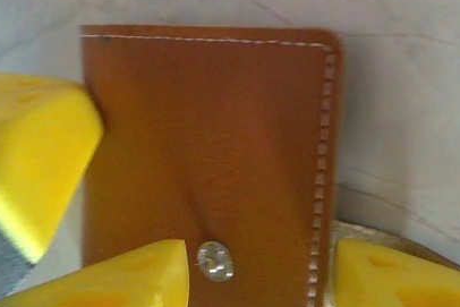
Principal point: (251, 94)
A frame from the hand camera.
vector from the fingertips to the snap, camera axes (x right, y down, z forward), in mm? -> -10, 4, 11
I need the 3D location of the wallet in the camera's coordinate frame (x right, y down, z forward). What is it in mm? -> -9, 10, 99
